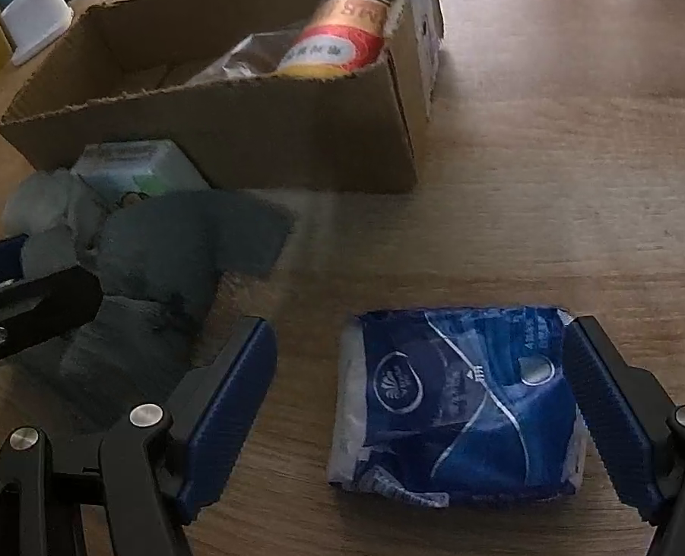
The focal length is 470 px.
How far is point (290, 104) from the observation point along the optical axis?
154mm

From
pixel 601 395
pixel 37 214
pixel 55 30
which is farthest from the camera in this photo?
pixel 55 30

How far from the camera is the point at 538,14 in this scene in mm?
230

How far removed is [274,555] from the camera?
0.14 meters

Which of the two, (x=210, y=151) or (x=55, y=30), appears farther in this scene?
(x=55, y=30)

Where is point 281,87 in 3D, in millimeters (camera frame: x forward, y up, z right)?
(148, 63, -22)

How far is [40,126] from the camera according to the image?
209 millimetres

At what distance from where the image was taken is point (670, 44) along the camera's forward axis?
7.29 inches

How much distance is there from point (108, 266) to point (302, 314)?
7.9 cm

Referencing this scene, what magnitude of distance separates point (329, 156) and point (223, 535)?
0.15 meters

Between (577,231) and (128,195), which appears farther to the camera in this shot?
(128,195)

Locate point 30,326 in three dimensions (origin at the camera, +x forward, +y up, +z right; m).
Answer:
(0.117, -0.019, -0.093)

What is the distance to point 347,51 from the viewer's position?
0.521 feet

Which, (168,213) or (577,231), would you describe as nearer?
(577,231)

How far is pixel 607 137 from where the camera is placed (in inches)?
6.78

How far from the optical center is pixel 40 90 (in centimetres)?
25.7

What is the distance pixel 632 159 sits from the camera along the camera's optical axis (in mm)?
163

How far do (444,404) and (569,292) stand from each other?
6.2 centimetres

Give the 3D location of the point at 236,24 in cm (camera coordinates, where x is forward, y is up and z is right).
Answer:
(26.1, 15.5, -7.2)

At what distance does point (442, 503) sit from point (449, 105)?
176 mm

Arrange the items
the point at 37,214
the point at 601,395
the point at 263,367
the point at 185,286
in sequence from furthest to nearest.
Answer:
the point at 37,214, the point at 185,286, the point at 263,367, the point at 601,395

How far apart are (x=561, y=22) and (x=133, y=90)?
0.980ft

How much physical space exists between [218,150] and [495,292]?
12.5 cm
